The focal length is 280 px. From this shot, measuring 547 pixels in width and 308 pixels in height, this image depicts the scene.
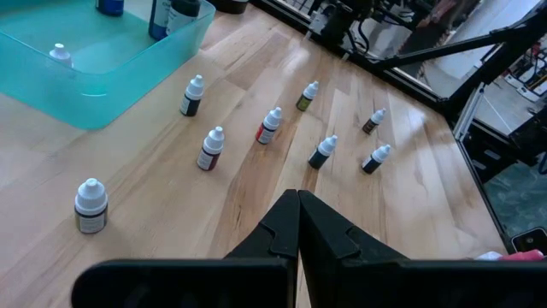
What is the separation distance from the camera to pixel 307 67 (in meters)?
0.550

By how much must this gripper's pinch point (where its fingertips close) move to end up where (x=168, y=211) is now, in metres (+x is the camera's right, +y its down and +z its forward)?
(-0.097, 0.025, 0.115)

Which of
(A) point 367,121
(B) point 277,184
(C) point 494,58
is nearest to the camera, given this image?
(B) point 277,184

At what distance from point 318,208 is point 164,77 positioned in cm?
30.5

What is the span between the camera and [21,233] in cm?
17.4

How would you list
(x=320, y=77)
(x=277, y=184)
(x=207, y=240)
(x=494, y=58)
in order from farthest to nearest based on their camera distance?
1. (x=494, y=58)
2. (x=320, y=77)
3. (x=277, y=184)
4. (x=207, y=240)

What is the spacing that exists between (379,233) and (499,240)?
0.244 meters

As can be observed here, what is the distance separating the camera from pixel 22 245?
0.169 m

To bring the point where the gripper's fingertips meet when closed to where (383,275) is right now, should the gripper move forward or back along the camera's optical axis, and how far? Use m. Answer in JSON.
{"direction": "back", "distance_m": 0.067}

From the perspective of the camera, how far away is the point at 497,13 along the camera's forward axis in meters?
1.846

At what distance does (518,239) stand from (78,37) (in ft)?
2.108

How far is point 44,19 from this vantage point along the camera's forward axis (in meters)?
0.316

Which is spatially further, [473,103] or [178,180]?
[473,103]

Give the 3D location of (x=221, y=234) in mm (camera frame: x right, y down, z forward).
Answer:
(-45, 65, 230)

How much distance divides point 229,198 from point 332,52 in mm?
546

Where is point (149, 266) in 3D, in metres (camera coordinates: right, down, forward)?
(-0.016, 0.013, 0.034)

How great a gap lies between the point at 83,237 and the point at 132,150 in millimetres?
88

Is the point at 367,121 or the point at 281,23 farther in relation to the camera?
the point at 281,23

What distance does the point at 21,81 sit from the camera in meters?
0.220

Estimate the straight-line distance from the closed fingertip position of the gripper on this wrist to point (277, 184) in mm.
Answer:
188

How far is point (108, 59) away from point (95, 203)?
0.220m

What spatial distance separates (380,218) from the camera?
0.330 m

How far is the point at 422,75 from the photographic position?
747 millimetres

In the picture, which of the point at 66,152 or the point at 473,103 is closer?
the point at 66,152

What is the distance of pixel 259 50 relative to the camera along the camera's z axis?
0.509 metres

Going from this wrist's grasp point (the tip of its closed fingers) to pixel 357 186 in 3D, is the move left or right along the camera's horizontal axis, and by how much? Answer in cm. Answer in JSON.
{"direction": "right", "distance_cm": 9.5}

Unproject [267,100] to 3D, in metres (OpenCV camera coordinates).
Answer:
(-0.013, -0.082, 0.403)
